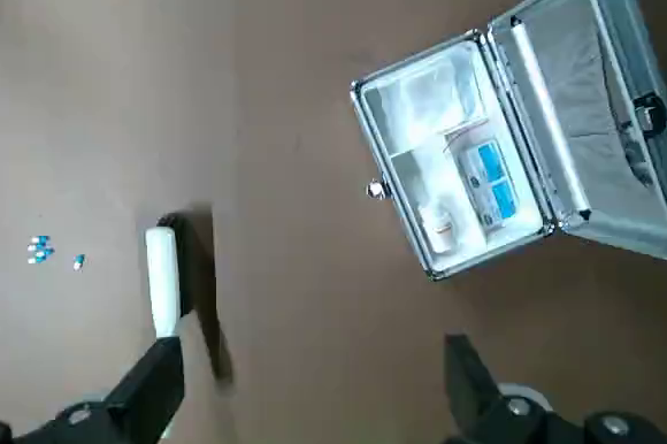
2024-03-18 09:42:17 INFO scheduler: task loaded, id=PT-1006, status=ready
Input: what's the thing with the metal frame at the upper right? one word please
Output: case
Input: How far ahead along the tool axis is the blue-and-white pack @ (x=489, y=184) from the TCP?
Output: 0.38 metres
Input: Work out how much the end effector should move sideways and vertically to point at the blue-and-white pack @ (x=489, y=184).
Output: right: 0.18 metres, up: 0.01 metres
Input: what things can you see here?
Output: there's an open silver case with a few items inside, some blue-and-white capsules, a brush with a white back and dark bristles, and parts of a black gripper.
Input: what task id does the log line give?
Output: the task id is PT-1006.
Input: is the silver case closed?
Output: no, its lid is open.
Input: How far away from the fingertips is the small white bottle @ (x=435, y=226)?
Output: 0.39 metres
